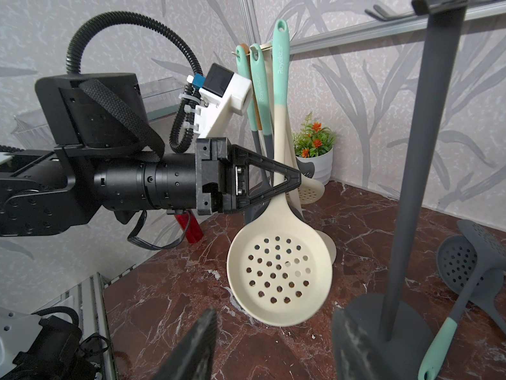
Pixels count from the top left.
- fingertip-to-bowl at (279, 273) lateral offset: Right 0.006 meters.
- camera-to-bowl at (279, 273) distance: 0.214 meters.
